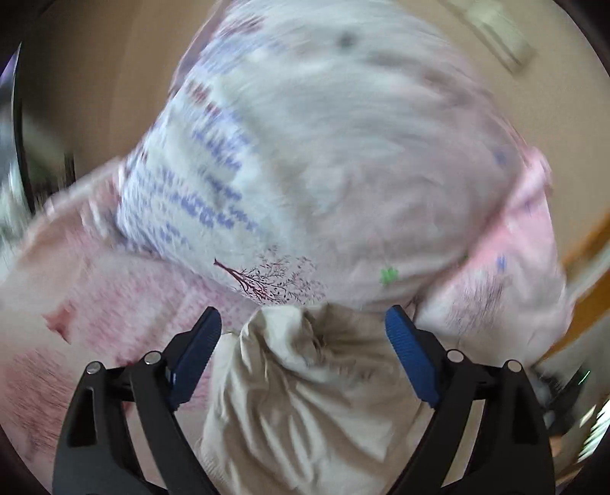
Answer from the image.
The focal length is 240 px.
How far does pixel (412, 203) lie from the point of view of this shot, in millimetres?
It's roughly 211 mm from the lens.
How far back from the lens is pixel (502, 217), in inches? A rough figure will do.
Maybe 10 in.
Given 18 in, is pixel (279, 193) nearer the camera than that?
yes
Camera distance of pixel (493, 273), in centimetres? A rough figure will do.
23 cm from the camera.
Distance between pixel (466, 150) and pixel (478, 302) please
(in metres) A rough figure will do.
Somewhere around 0.21 m.
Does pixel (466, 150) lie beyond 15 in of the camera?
no
